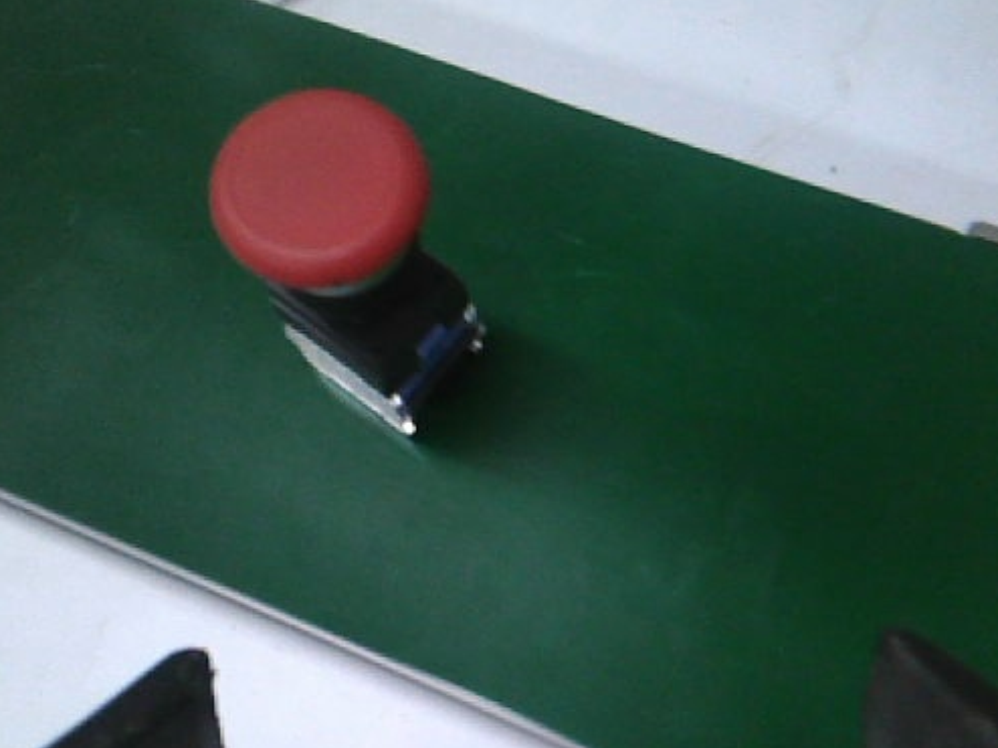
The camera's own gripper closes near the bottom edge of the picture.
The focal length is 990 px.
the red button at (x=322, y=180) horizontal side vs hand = left
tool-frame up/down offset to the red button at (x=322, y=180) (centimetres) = 5.4 up
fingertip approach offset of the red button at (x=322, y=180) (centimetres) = 7.3
